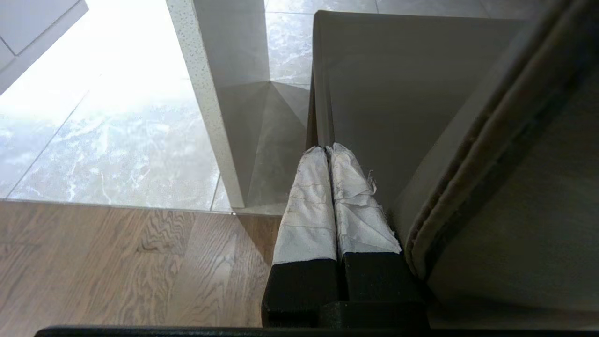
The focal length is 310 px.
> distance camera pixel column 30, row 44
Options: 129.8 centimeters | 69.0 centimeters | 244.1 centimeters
129.8 centimeters
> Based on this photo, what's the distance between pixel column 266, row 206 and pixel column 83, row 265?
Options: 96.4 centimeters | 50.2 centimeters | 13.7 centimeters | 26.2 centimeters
50.2 centimeters
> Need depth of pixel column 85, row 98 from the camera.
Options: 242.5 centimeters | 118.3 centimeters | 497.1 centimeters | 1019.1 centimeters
118.3 centimeters
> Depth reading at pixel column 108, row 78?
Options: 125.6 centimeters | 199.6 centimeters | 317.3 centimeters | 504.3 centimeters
125.6 centimeters
